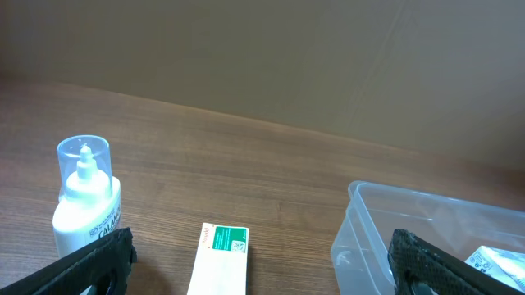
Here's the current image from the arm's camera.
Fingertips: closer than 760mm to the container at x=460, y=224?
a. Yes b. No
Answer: a.
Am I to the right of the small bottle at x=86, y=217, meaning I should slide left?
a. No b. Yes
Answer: b.
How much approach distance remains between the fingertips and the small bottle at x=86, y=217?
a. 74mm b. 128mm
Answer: a.
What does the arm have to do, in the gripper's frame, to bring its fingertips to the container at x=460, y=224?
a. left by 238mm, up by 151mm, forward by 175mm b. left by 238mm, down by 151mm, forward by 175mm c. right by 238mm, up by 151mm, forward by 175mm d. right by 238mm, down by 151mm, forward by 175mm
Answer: d.
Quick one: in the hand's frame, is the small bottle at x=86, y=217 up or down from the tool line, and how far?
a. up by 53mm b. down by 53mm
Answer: b.
